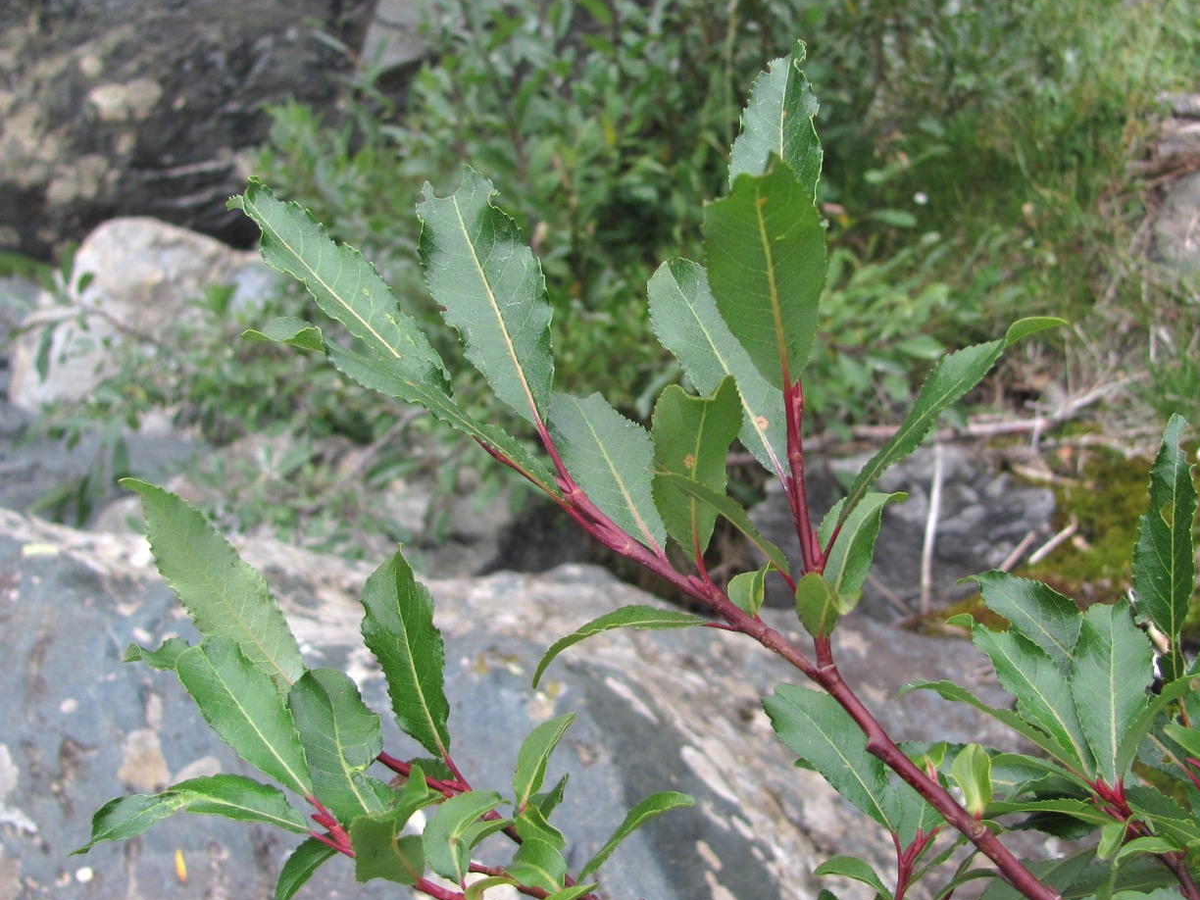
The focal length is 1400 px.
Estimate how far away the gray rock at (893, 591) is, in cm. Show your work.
Edges: (766, 538), (1053, 492)
Actual span ≈ 16.7 cm
Span in the image = √((1053 - 766)² + (538 - 492)²) = 291 px
Depth = focal length · actual span / span in the image = 1400 · 16.7 / 291 = 80.3 cm
